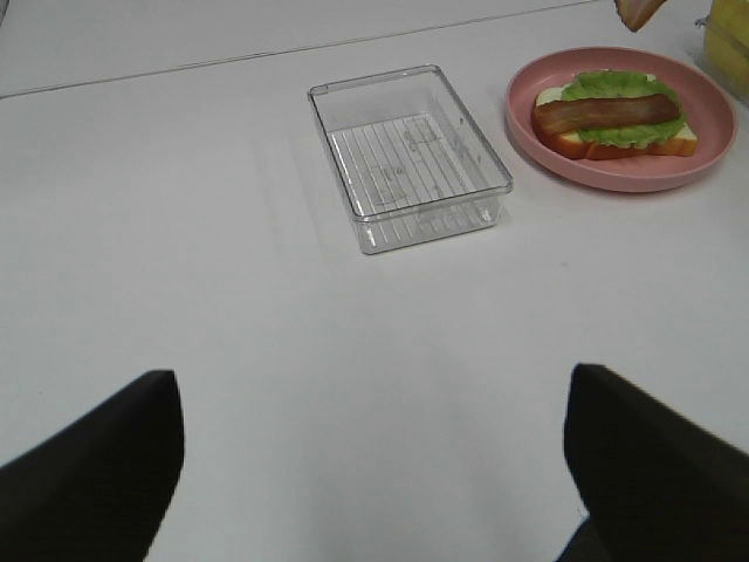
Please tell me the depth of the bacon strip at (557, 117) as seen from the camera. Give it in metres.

About 0.545m.

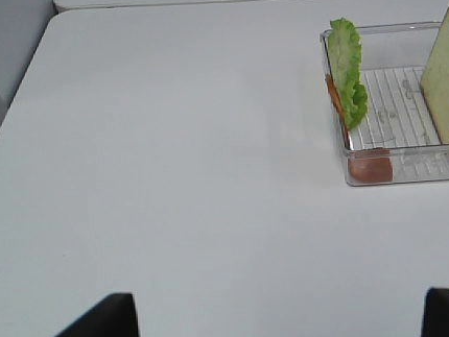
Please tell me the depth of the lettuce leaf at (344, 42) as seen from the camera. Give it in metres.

About 0.494m.

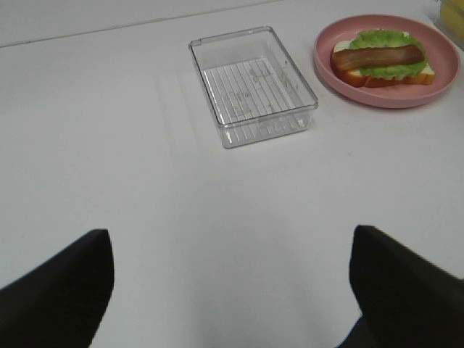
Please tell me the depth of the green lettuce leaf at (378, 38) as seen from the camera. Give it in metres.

About 0.563m.

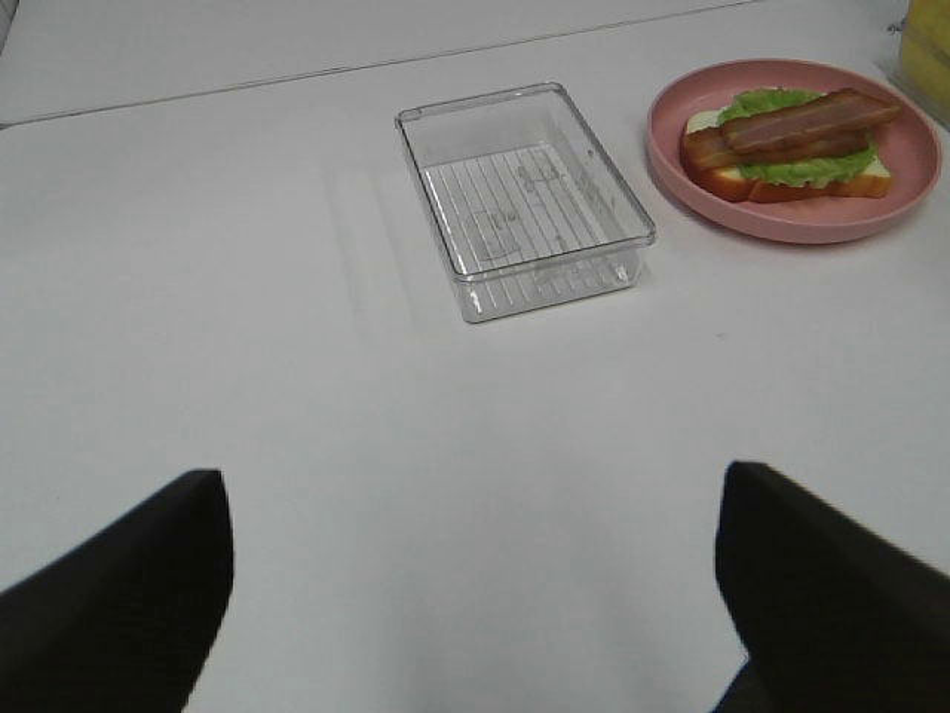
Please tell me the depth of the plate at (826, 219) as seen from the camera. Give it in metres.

About 0.525m.

